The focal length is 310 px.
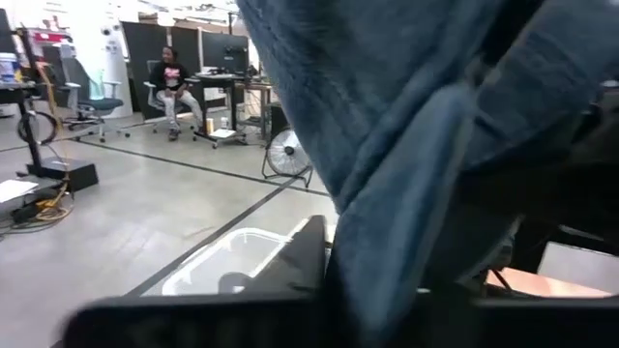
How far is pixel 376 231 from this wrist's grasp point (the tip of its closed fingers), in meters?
0.039

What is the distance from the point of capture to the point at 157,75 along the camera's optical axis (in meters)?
4.321

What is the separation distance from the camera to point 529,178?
0.505 feet

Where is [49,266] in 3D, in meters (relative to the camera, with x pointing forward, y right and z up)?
(1.923, -1.630, -0.555)

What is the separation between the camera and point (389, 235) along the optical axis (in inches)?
2.74

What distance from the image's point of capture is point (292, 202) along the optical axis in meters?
2.924

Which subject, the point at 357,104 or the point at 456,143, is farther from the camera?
the point at 357,104

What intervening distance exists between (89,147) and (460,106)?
4960 millimetres

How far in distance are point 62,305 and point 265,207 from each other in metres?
1.541

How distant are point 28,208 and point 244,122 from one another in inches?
109.24

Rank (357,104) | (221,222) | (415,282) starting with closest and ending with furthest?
(415,282) < (357,104) < (221,222)

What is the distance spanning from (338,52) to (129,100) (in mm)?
5823

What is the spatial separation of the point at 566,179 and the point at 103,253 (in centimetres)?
250.1

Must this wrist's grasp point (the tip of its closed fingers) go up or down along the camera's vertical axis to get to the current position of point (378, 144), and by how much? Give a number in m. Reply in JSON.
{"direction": "up", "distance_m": 0.028}

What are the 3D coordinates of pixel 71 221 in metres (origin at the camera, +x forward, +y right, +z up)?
(2.401, -1.869, -0.347)

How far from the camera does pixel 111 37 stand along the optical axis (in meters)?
4.753

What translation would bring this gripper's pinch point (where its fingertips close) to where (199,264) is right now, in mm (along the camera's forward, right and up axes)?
(322, -165, -102)

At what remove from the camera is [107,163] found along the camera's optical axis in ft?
11.598

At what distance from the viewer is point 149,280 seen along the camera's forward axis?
185.1 centimetres

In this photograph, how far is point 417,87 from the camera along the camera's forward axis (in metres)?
0.076

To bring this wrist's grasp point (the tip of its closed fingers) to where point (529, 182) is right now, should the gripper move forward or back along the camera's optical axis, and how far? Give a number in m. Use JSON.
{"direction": "forward", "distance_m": 0.045}

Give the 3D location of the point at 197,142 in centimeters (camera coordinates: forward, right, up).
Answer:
(447.0, -163.5, 49.4)

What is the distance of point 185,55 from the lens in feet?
14.846

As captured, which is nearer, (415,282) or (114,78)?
(415,282)

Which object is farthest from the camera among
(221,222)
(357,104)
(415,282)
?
(221,222)

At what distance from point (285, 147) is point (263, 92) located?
53.46 inches

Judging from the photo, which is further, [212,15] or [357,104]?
[212,15]
